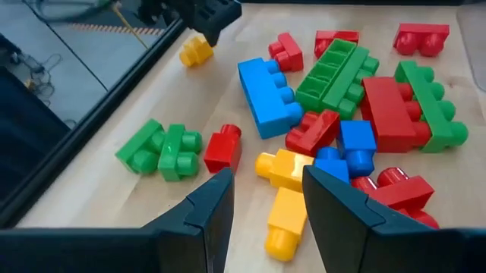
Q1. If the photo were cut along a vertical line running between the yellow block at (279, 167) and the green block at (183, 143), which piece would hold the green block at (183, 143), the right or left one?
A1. left

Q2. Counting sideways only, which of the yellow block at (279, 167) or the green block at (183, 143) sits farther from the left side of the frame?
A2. the yellow block

